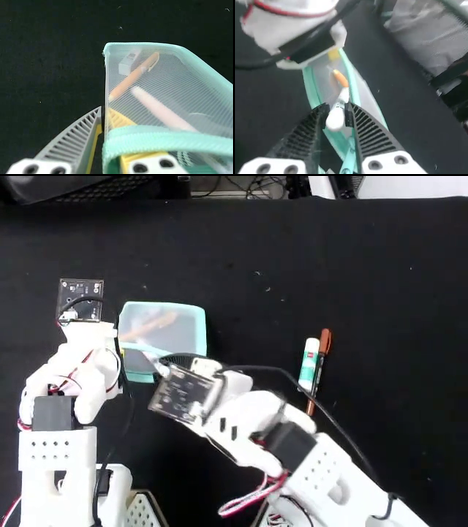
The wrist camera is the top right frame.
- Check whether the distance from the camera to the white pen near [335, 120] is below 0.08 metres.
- No
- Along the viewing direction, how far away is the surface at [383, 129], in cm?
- Close to 9.9 centimetres.
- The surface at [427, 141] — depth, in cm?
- 32.5 centimetres or so.
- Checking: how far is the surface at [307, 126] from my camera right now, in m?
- Its depth is about 0.103 metres.
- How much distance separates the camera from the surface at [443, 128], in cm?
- I'd estimate 36.1 centimetres.
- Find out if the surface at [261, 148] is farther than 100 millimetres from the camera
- Yes
